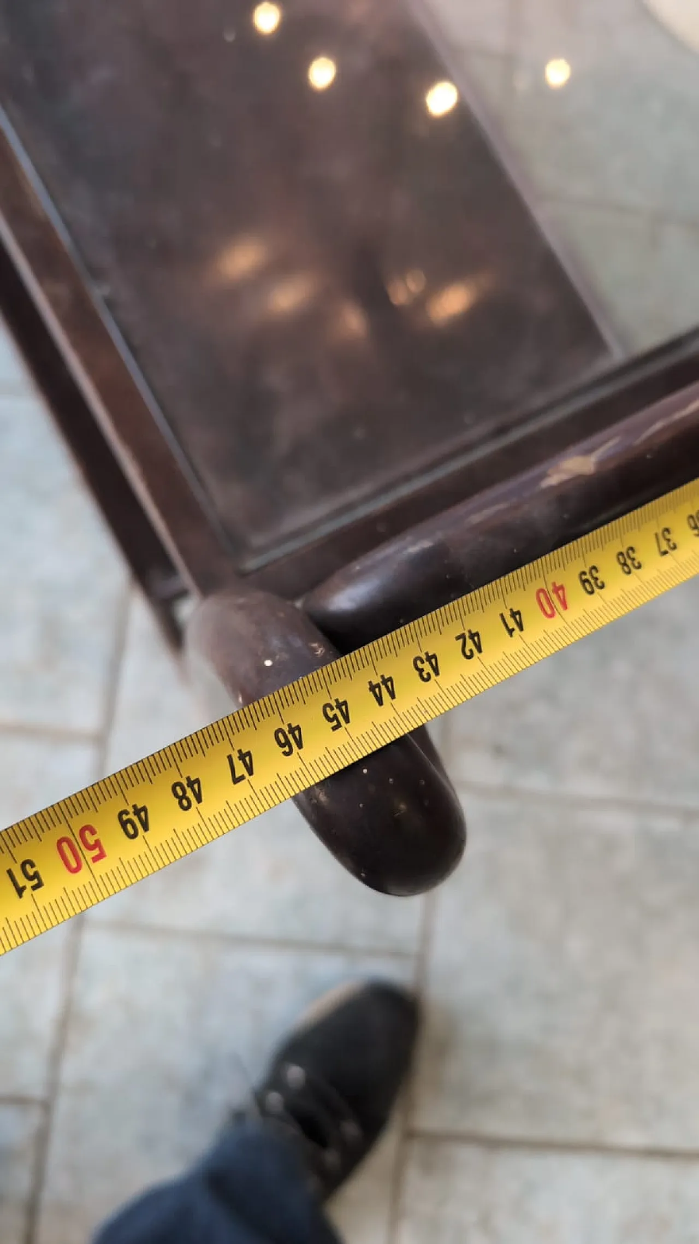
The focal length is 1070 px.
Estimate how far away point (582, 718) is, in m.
1.06
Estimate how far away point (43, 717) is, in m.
1.03
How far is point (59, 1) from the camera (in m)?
0.79
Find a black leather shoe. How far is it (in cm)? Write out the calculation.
Pixel: (342, 1076)
Opposite edges: (310, 1175), (379, 982)
Span in pixels = √((379 - 310)² + (1175 - 982)²) = 205 px
Real span ≈ 19.5 cm
Depth = focal length · real span / span in pixels = 1070 · 19.5 / 205 = 101.8 cm
